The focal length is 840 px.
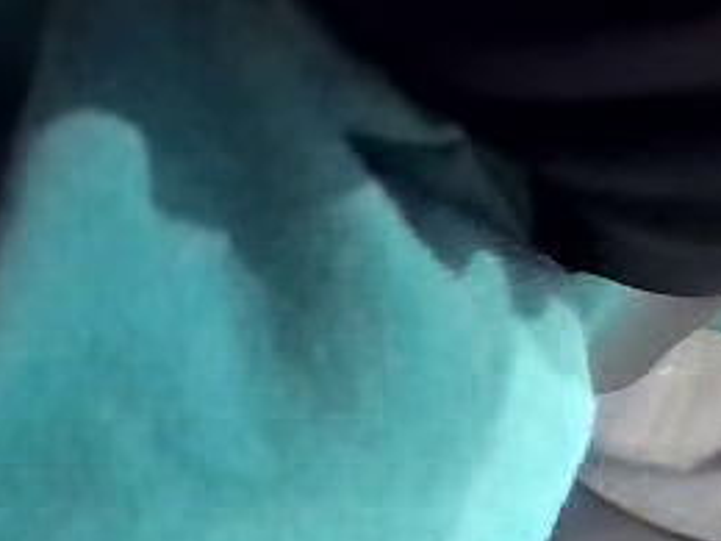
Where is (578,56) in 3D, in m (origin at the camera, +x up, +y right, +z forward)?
(0.014, 0.014, 0.059)

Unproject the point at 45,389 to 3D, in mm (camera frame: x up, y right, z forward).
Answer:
(-9, -24, 61)

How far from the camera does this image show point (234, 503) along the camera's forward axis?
0.064m

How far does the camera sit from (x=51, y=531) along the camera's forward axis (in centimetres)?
6.0

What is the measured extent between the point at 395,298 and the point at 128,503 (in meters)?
0.026

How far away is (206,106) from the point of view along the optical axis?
6.2cm

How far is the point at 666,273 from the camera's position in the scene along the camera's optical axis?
3.24 inches

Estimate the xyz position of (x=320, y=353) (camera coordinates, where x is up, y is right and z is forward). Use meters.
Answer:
(-0.007, -0.003, 0.065)

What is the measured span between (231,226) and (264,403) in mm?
14

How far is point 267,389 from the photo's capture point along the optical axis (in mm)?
64

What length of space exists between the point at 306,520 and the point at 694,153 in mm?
40

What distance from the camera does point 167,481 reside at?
0.206 ft

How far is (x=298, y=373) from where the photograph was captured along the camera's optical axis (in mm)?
65

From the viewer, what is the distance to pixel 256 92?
0.064 m

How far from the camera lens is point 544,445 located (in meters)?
0.077
